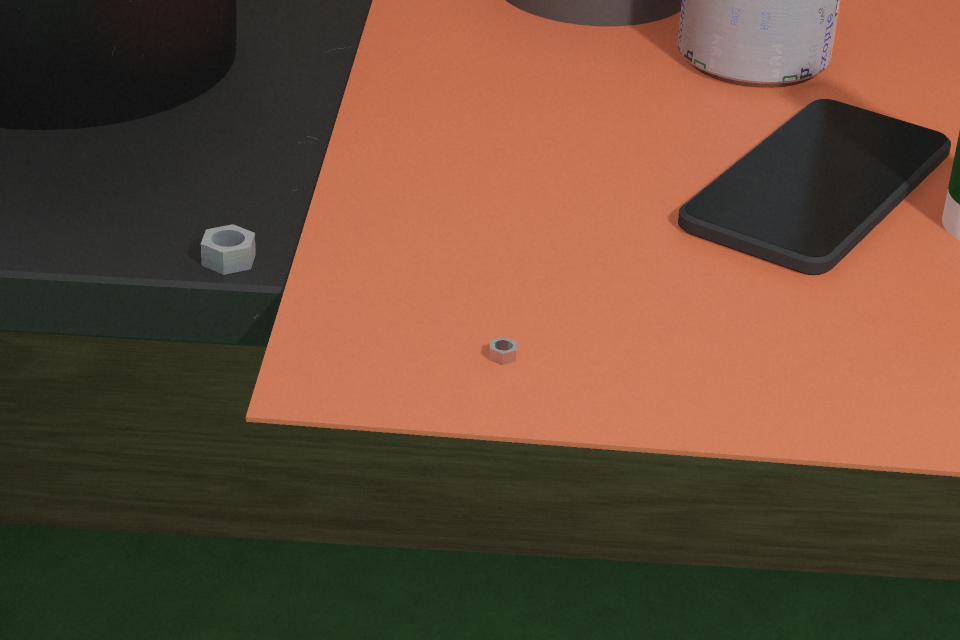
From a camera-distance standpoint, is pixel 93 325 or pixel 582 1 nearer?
pixel 93 325

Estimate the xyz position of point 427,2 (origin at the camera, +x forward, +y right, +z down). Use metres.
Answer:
(0.951, -0.027, -0.161)

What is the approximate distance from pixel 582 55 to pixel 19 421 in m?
0.861

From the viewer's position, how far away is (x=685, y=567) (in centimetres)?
166.3

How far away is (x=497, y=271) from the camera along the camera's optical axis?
73.1cm

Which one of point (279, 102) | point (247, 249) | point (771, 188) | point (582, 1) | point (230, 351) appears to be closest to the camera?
point (247, 249)

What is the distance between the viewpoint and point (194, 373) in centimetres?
157.6

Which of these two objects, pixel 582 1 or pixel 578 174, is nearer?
pixel 578 174

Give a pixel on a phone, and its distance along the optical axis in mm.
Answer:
(815, 186), 785 mm

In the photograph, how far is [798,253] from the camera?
73.7cm

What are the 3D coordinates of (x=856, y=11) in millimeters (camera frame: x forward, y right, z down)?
(966, 194, -159)

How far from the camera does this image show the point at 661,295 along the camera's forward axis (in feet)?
2.367

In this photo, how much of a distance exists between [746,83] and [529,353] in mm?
255

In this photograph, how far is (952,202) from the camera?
767 mm

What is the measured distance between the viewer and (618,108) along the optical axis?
0.858 metres

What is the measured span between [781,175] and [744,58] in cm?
10.1

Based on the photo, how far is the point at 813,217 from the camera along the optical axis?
0.762 m

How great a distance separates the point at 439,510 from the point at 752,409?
3.290 ft
